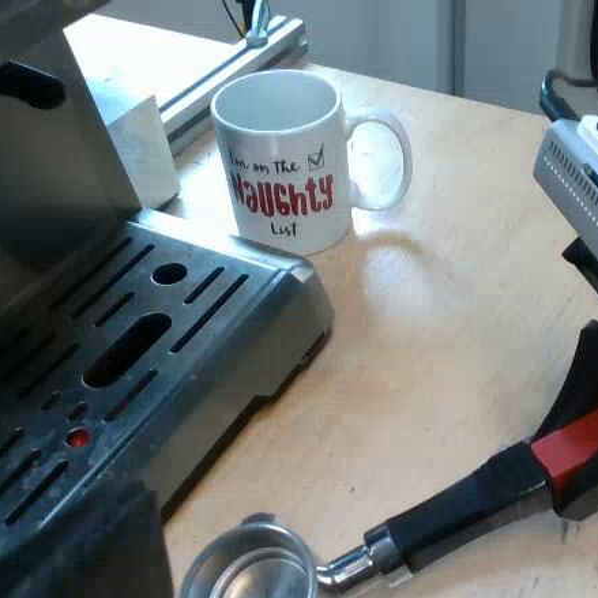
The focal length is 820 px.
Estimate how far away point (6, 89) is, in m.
0.390
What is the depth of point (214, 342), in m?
0.418
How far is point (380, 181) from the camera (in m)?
0.621
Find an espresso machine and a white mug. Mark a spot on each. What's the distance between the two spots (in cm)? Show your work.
Espresso machine: at (136, 333), depth ≈ 42.9 cm
White mug: at (289, 205), depth ≈ 52.8 cm
Offset across the image ≈ 10.5 cm
Depth offset = 52.8 - 42.9 = 9.9 cm
Straight-line distance = √(offset across the image² + depth offset²) = √(10.5² + 9.9²) = 14.4 cm
